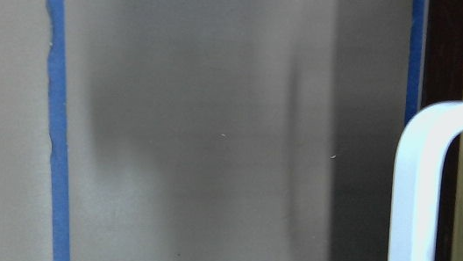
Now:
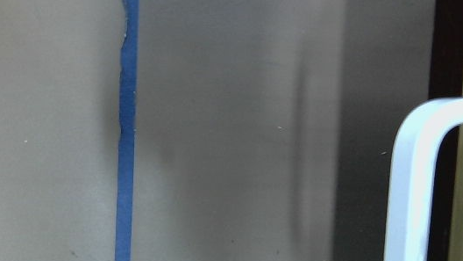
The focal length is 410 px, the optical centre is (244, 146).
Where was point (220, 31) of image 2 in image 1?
[154, 36]
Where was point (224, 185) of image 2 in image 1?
[167, 197]
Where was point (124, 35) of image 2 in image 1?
[51, 44]
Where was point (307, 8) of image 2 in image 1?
[246, 9]
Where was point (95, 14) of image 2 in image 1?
[17, 22]
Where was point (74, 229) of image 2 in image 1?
[8, 250]
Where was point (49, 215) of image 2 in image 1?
out of view
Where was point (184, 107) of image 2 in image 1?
[120, 117]
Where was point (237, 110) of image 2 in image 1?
[176, 118]
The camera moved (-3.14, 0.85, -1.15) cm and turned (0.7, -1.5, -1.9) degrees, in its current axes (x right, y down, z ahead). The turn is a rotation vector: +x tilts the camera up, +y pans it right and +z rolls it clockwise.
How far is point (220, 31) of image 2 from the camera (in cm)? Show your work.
Match in image 1: (154, 36)
Lens distortion: small
Without the rotation = (154, 36) rotated by (-0.7, 1.5, 1.9) degrees = (169, 39)
Disparity in x = 169 - 220 = -51 px
Pixels from centre = 169 - 244 = -75 px
Depth = (focal length * move right - pixels from centre * move ahead) / disparity = (410 * (-3.14) - (-75) * (-1.15)) / (-51) = (-1287.4 - 86.25) / (-51) = -1373.65 / (-51) = 26.9 cm
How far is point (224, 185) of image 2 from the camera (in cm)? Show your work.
Match in image 1: (167, 197)
Lens distortion: small
Without the rotation = (167, 197) rotated by (-0.7, 1.5, 1.9) degrees = (176, 199)
Disparity in x = 176 - 224 = -48 px
Pixels from centre = 176 - 244 = -68 px
Depth = (focal length * move right - pixels from centre * move ahead) / disparity = (410 * (-3.14) - (-68) * (-1.15)) / (-48) = (-1287.4 - 78.2) / (-48) = -1365.6 / (-48) = 28.4 cm
